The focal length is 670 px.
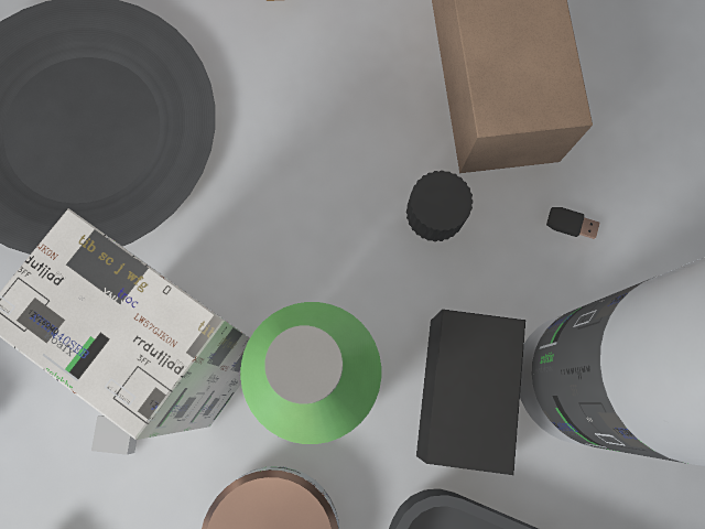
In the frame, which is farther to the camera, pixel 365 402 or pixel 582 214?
pixel 582 214

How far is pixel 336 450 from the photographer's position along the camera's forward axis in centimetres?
44.9

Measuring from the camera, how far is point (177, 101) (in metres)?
0.49

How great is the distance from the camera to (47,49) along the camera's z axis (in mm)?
496

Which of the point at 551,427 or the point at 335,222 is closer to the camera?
the point at 551,427

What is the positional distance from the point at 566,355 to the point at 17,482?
0.36m

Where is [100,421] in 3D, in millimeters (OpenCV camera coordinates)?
(-163, 101, 435)

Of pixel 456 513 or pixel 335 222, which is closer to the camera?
pixel 456 513

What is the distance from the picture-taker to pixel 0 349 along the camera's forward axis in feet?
1.51

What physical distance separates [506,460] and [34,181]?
1.217 ft

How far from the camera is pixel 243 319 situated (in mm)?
466

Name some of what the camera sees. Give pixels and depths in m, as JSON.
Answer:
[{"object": "bottle", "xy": [311, 373], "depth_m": 0.259}, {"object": "plug", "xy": [572, 223], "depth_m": 0.475}, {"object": "cap", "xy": [438, 205], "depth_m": 0.452}, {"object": "plate", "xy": [98, 119], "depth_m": 0.490}]

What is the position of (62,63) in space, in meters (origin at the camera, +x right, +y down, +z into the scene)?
(-0.215, -0.149, 0.499)

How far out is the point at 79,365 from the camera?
0.29 meters

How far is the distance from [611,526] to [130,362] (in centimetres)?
33.1

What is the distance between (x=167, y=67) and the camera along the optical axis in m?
0.49

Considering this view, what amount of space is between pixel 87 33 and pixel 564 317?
392 millimetres

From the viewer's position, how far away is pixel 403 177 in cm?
48.8
